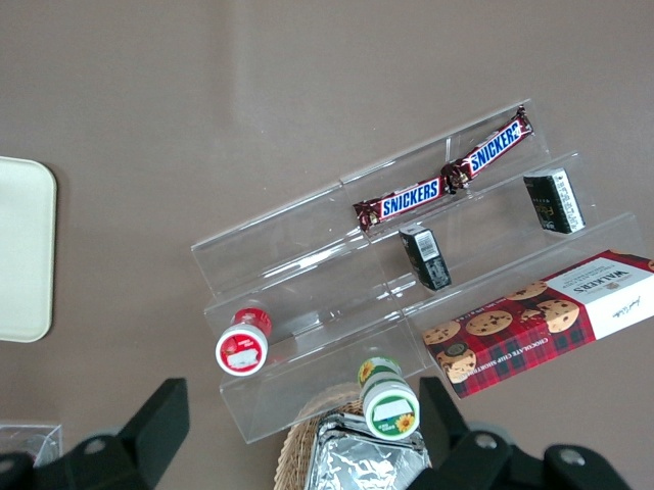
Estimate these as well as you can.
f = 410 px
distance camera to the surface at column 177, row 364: 23.6 inches.
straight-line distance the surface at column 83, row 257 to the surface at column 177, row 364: 7.9 inches.
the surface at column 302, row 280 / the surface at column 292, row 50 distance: 12.5 inches.
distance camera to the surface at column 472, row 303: 17.7 inches.
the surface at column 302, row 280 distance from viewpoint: 23.2 inches.
